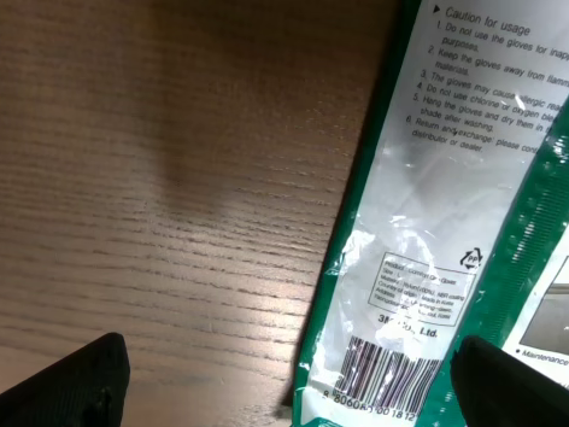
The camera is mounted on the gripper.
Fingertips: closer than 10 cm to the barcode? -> yes
